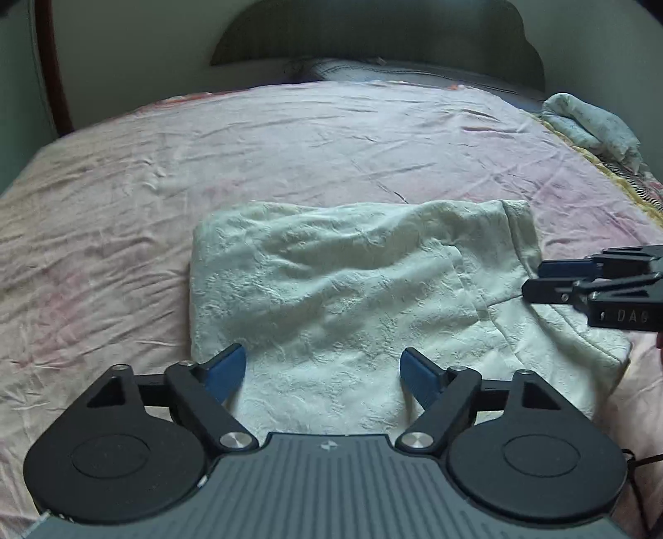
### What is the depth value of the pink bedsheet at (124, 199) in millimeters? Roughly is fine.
290 mm

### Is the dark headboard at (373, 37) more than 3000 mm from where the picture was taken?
No

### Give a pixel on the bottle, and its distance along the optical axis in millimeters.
Not found

